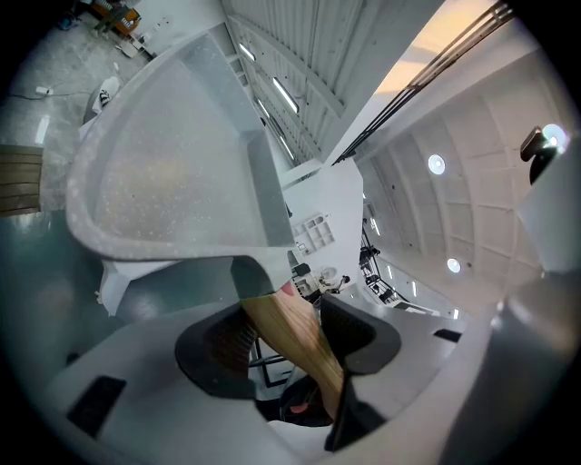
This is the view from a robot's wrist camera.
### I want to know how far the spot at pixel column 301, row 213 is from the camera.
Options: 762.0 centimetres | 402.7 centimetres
402.7 centimetres

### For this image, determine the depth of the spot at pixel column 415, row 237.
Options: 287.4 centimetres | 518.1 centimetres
518.1 centimetres

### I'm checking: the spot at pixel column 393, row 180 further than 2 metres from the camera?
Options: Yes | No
Yes

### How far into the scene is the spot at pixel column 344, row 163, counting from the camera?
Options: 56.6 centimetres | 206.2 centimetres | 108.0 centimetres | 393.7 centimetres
393.7 centimetres

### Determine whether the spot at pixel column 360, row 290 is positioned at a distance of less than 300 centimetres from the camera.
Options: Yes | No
No

